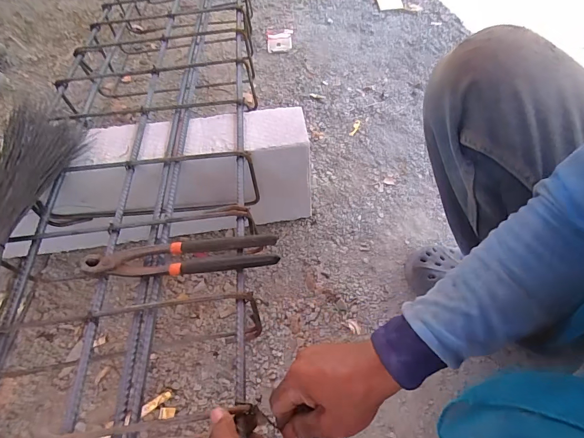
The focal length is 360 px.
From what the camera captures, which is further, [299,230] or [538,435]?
[299,230]

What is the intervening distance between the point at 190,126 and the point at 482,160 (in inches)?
17.97

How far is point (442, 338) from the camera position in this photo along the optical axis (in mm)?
298

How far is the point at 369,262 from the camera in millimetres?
663

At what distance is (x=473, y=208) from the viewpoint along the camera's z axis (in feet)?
1.256

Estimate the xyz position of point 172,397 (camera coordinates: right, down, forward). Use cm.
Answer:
(-17.6, 26.4, 55.0)

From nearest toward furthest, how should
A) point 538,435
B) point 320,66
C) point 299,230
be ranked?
1. point 538,435
2. point 299,230
3. point 320,66

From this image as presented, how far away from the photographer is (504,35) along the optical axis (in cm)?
31.9

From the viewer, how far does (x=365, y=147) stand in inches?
32.69

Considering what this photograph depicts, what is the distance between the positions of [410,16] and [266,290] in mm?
1069

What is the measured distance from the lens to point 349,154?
2.693 ft

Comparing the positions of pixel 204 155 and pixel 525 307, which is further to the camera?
pixel 204 155

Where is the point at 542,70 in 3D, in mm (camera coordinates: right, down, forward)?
(220, -130, 307)

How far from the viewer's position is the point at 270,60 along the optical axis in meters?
1.081

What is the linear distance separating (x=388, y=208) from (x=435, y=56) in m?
0.596

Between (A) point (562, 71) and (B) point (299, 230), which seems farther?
(B) point (299, 230)

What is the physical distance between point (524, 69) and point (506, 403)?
0.897 feet

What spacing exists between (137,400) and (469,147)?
16.16 inches

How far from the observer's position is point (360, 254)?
67.4 cm

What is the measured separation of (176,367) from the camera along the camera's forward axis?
0.577 m

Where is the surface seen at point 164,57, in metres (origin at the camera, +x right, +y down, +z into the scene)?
(-0.372, -0.474, 1.092)

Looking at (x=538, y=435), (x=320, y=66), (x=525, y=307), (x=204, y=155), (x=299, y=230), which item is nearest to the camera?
(x=538, y=435)

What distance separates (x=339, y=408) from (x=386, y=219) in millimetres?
461
